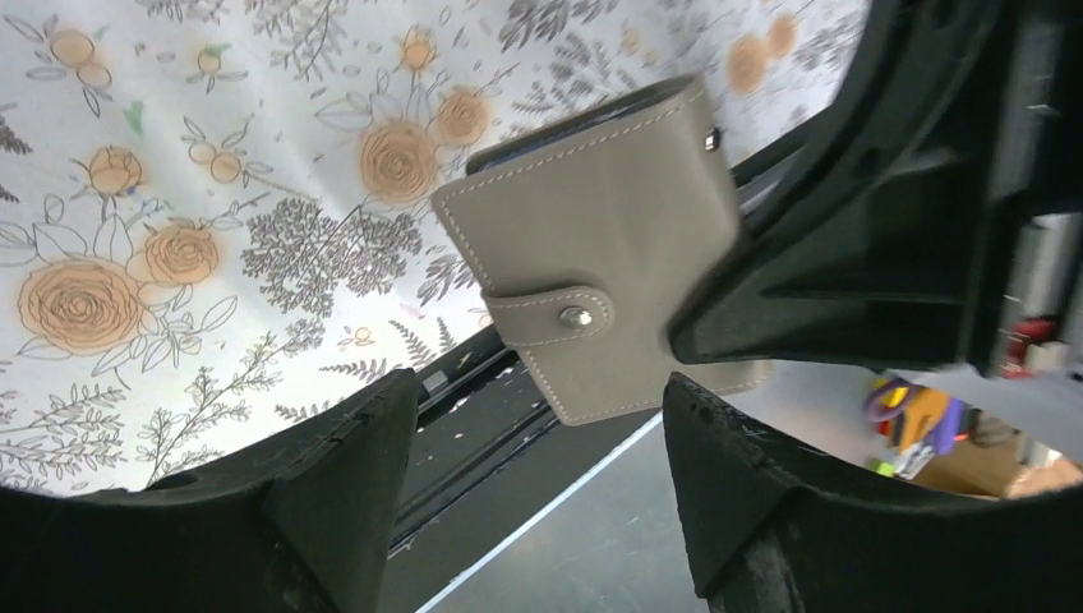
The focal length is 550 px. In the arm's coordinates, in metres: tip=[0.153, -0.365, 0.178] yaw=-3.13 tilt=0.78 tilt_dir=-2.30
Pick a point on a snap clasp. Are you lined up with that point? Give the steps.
Snap clasp: at (574, 314)
Spot straight below the gripper: (360, 260)
Gap right in the image ≈ 0.024 m
Gap up in the image ≈ 0.010 m, ignoring height (the point only appears below the landing spot because of the viewpoint)
Image right, in the arm's axes = (cos(yaw), sin(yaw)) = (cos(-3.13), sin(-3.13)) = (-1.000, -0.012)
Image up, in the arm's axes = (-sin(yaw), cos(yaw)) = (0.012, -1.000)
Move = gap right * image right + gap up * image up = 0.024 * (-1.000, -0.012) + 0.010 * (0.012, -1.000) = (-0.024, -0.010) m
New position = tip + move = (0.153, -0.365) + (-0.024, -0.010) = (0.129, -0.375) m
Distance to move = sqrt((-0.024)^2 + (-0.010)^2) = 0.026 m
Lined up (within 0.02 m)? 0.026 >= 0.02, so no
